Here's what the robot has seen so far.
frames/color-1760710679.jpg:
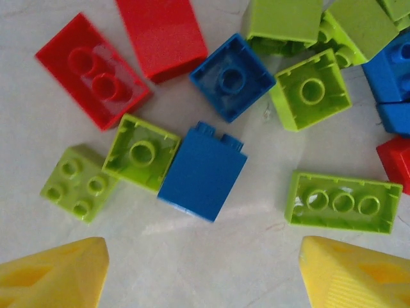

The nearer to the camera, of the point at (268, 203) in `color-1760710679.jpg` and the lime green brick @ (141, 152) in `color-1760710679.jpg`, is the lime green brick @ (141, 152) in `color-1760710679.jpg`.
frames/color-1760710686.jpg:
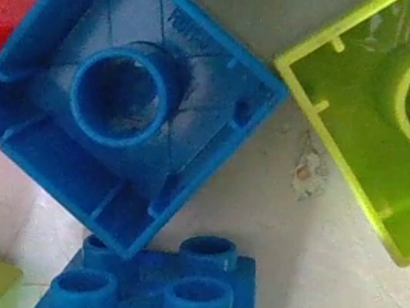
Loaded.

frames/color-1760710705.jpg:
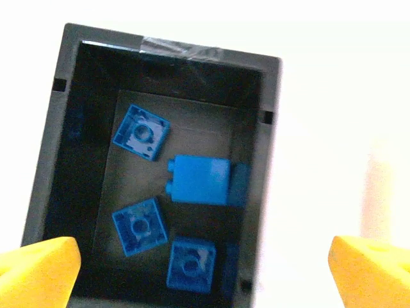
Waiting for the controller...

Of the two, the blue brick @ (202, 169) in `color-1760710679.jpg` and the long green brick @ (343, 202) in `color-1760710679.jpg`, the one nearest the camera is the blue brick.
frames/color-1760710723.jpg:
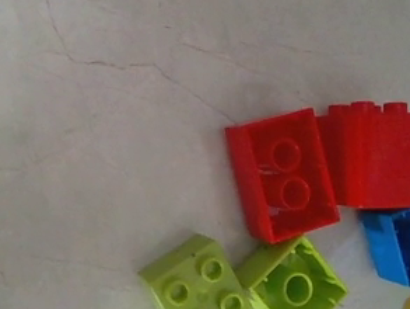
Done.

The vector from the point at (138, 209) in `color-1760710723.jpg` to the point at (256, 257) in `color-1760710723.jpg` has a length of 0.054 metres.
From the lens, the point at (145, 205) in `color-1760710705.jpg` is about 0.185 metres away.
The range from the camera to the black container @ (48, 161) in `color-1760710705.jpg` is 0.128 metres.
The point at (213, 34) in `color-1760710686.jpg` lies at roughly 0.073 metres from the camera.
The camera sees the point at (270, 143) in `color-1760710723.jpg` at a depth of 0.227 metres.
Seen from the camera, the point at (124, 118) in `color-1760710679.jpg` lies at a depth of 0.125 metres.
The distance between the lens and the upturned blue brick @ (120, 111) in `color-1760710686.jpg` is 0.093 metres.
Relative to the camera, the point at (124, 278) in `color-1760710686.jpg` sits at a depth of 0.091 metres.
